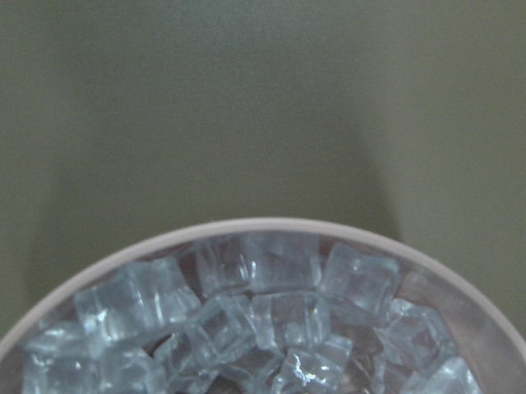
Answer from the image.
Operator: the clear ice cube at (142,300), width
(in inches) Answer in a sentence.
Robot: Measured across, the clear ice cube at (142,300) comes to 1.2 in.
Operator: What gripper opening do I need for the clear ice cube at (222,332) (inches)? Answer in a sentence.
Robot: In reality, the clear ice cube at (222,332) is 1.0 in wide.
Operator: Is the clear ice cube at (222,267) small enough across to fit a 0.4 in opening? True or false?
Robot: False
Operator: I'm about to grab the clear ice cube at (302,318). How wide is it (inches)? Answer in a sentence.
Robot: The physical width of the clear ice cube at (302,318) comes out to 1.3 in.
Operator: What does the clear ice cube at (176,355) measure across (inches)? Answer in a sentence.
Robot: The clear ice cube at (176,355) measures 0.6 in across.
